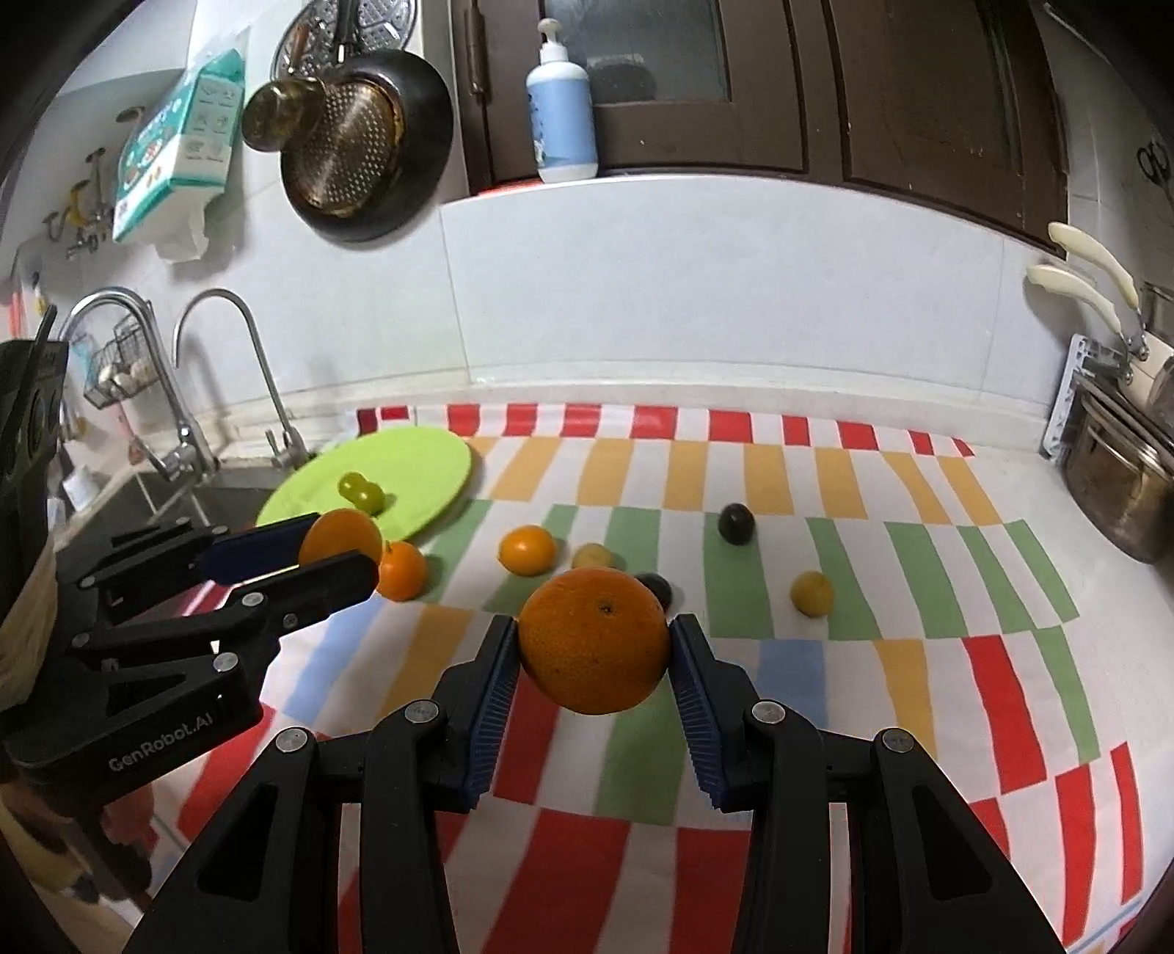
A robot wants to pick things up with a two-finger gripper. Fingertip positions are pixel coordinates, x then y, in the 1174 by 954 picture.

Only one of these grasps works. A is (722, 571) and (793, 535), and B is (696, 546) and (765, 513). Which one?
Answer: B

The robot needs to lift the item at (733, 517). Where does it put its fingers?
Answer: [[700, 523], [770, 534]]

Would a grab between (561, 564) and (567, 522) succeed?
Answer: No

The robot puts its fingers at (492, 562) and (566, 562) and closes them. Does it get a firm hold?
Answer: Yes

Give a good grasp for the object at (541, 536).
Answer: [[480, 565], [579, 555]]

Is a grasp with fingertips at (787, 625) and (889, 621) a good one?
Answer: No

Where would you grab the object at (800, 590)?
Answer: [[773, 589], [846, 614]]

